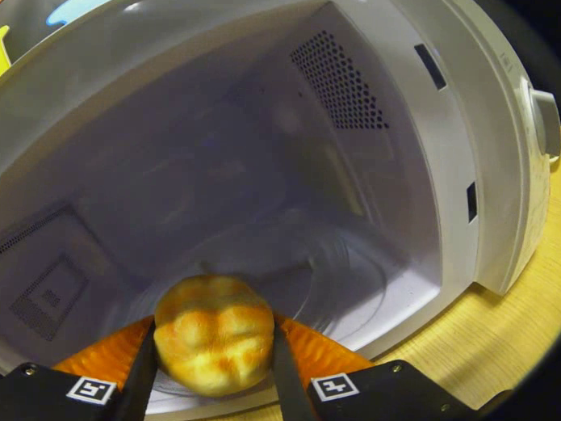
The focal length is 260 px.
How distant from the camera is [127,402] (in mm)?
52

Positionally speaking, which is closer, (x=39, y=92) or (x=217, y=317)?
(x=39, y=92)

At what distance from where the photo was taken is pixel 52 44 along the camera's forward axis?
0.142 feet

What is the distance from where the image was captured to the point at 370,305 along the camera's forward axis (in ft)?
0.50

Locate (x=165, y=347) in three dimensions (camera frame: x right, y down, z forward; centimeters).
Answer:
(-4.9, 7.3, 9.9)

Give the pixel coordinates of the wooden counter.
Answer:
(538, 293)

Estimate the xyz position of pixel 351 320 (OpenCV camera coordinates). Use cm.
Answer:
(4.8, 7.6, 14.8)

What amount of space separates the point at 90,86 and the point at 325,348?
147 mm

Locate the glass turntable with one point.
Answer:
(337,293)

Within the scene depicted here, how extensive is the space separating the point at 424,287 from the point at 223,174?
23.4 cm

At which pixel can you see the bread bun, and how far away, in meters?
[214, 346], 0.100 meters

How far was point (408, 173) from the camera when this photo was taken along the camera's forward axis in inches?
4.72

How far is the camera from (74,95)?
5.9 centimetres

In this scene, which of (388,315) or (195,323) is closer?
(195,323)

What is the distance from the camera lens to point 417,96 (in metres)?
0.09

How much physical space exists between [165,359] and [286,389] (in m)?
0.06

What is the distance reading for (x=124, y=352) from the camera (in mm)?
83

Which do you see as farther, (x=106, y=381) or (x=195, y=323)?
(x=195, y=323)

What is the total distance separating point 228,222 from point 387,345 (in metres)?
0.23

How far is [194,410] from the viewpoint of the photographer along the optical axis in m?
0.11
